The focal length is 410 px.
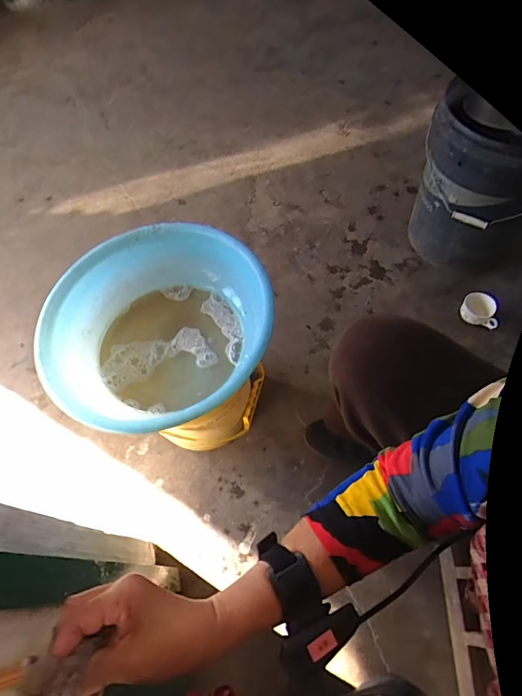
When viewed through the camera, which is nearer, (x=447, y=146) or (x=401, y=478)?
(x=401, y=478)

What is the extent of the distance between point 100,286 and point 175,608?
54.4 centimetres

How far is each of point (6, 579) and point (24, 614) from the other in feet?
0.131

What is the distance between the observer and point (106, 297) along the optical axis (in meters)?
0.721

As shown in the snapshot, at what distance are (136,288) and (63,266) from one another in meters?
0.590

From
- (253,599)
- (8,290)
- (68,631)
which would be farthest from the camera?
(8,290)

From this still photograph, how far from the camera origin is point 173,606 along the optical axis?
0.313m

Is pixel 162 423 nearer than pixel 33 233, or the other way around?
pixel 162 423

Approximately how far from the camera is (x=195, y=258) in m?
0.708

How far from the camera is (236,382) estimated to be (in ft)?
1.767

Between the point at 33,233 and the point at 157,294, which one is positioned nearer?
the point at 157,294

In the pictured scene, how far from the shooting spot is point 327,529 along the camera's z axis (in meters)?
0.352

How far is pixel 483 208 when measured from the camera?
33.98 inches

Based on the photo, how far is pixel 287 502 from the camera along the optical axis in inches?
31.02

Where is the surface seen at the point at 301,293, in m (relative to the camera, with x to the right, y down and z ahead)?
(0.103, -0.138, 1.035)

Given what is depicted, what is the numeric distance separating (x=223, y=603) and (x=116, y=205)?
1231 mm

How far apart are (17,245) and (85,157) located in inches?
18.39

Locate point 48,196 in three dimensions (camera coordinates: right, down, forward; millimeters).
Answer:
(-714, -510, 1361)

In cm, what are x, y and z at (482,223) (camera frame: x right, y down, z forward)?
(46.6, -26.3, 85.4)

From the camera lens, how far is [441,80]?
135.1 centimetres

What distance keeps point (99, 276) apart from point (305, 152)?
86.8cm

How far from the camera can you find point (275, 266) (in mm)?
1075

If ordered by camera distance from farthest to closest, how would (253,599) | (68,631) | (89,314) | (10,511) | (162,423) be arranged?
(89,314) → (162,423) → (10,511) → (253,599) → (68,631)
